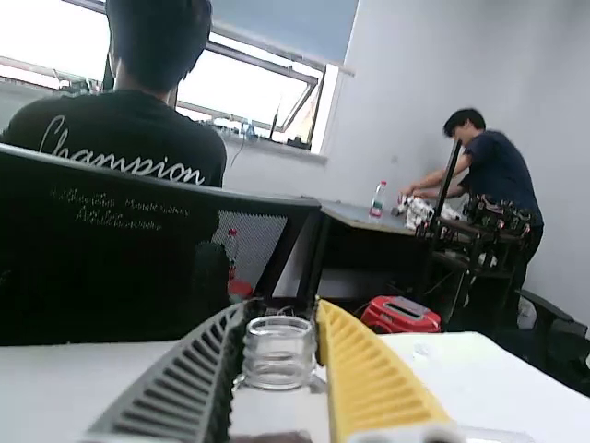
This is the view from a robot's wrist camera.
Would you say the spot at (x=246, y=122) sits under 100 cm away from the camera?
No.

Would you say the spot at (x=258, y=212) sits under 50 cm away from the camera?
No.

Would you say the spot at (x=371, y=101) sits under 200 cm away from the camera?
No.

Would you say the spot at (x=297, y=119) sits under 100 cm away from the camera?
No.

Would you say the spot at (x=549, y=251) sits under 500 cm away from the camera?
Yes.

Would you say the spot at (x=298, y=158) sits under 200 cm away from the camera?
No.

